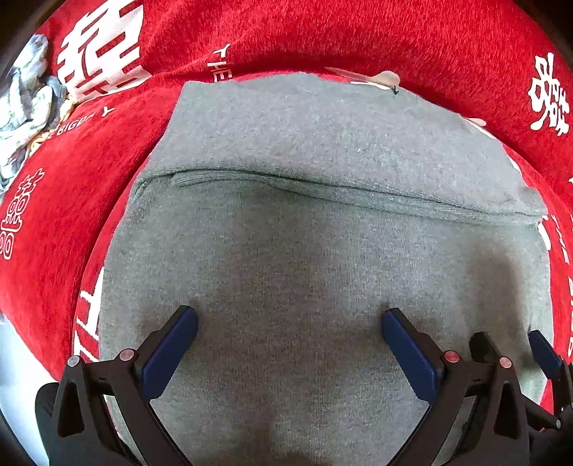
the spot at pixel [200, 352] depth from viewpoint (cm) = 10
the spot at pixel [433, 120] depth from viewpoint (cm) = 19
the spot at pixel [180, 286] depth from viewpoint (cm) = 11
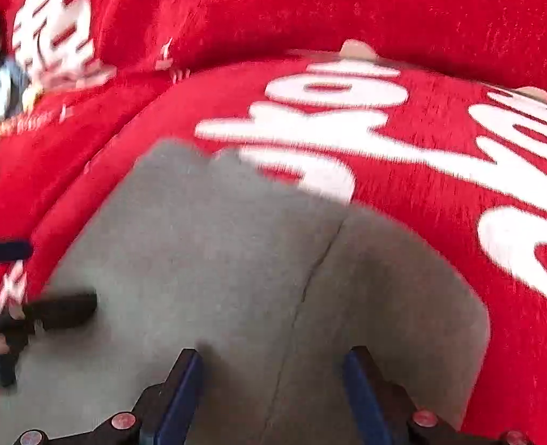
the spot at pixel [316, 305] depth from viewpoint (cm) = 12
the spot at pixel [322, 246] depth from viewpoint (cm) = 13
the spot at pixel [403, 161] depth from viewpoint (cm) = 21
